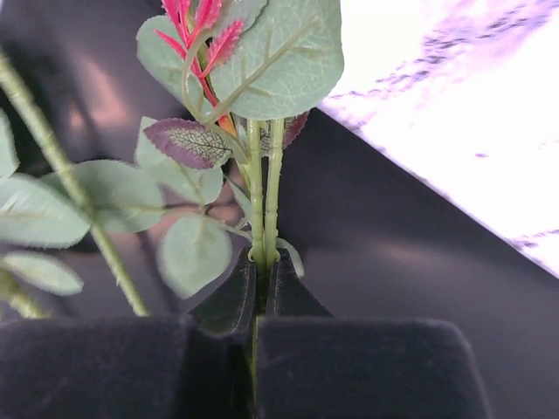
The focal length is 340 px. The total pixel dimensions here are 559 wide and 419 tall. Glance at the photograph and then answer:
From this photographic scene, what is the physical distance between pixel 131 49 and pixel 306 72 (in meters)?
0.071

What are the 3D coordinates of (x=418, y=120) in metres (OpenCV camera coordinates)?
(0.054, -0.036, 0.133)

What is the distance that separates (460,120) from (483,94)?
0.012m

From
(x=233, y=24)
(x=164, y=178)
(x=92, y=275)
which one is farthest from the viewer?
(x=92, y=275)

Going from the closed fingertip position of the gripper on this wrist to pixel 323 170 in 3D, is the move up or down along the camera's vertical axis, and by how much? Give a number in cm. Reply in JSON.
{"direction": "up", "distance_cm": 3.6}

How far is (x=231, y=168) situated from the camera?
14.1 cm

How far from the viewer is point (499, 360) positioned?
0.185 metres

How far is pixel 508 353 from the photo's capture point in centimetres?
18.3

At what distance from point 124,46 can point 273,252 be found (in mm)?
94

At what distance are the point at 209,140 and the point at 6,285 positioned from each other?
0.117 m

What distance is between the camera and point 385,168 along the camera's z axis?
0.140 m

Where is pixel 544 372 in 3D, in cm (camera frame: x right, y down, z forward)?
(14.5, 8.9, 18.7)

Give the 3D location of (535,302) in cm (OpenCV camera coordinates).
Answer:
(12.6, 4.5, 16.8)

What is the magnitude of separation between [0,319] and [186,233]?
0.414 feet

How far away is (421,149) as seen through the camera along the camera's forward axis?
0.138 metres

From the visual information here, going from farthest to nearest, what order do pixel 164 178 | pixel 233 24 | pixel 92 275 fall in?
pixel 92 275 > pixel 164 178 > pixel 233 24

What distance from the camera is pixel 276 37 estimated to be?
0.093m

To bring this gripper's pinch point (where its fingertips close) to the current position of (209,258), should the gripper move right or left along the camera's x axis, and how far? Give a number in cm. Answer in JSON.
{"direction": "left", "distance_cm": 2.7}

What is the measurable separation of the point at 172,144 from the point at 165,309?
9.4 cm

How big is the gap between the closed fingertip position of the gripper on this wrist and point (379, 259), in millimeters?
52

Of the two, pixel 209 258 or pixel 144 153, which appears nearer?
pixel 144 153

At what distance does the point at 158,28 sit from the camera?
106 mm

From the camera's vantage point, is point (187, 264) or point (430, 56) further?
point (187, 264)

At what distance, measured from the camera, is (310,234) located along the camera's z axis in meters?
0.154

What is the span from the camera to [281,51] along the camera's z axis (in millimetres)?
94

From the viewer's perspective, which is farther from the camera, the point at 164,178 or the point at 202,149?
the point at 164,178

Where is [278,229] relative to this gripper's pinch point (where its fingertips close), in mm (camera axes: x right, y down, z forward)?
(4, -12, 5)
